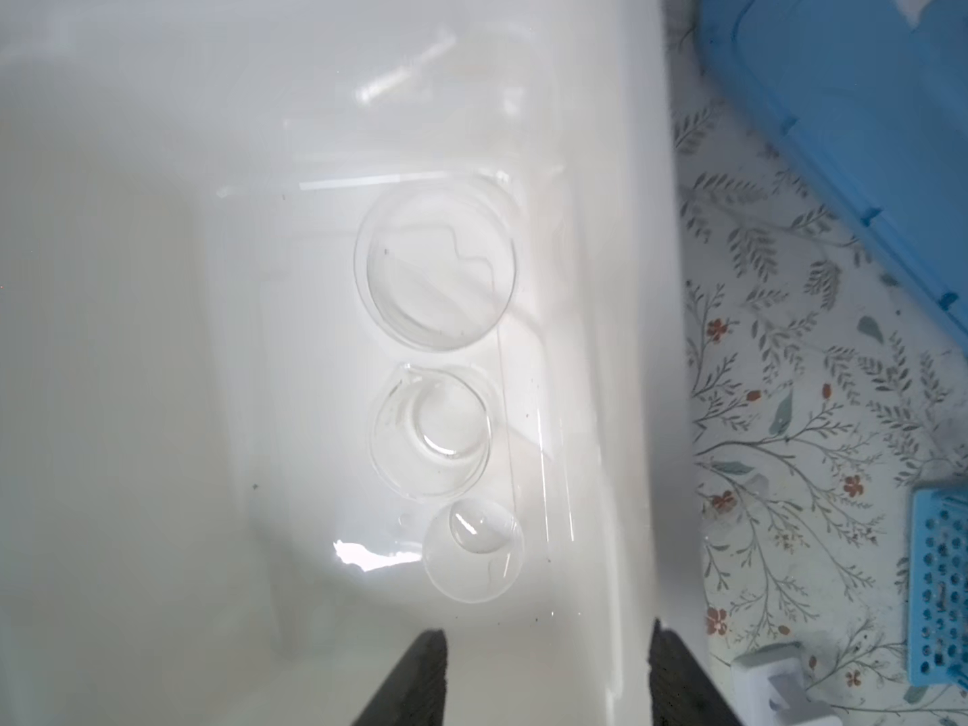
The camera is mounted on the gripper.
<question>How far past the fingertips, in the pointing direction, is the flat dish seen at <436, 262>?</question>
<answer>22 cm</answer>
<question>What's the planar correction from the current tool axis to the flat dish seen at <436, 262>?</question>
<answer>7 cm left and 3 cm up</answer>
